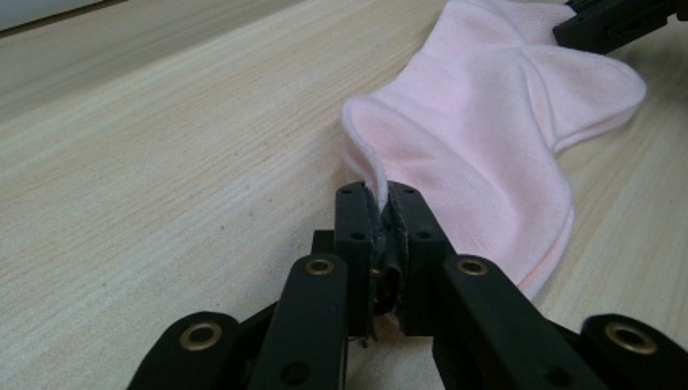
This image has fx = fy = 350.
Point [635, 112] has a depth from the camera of 174 mm.
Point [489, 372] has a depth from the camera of 51 mm.
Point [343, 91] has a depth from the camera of 150 mm.
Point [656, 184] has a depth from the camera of 150 mm.
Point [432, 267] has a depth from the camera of 73 mm.
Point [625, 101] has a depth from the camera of 154 mm.
